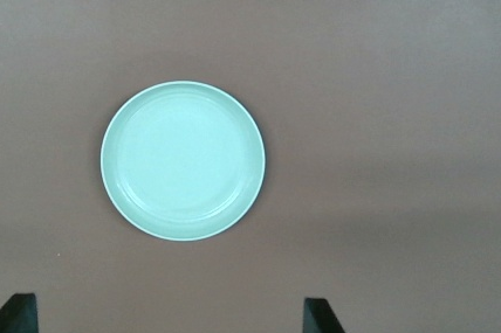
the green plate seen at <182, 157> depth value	57 cm
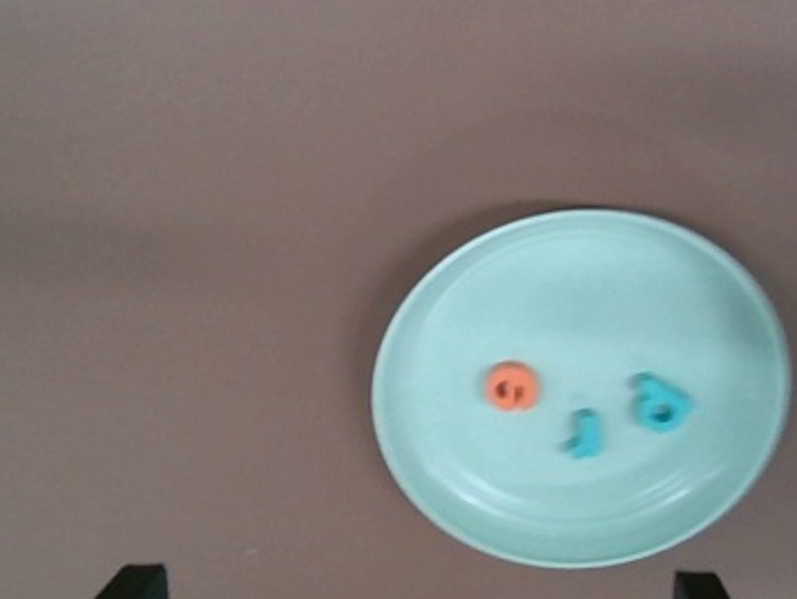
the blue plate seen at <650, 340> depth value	43 cm
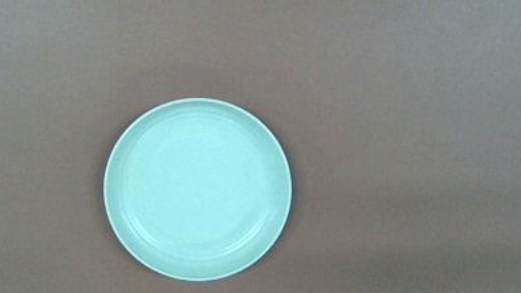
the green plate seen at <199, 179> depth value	56 cm
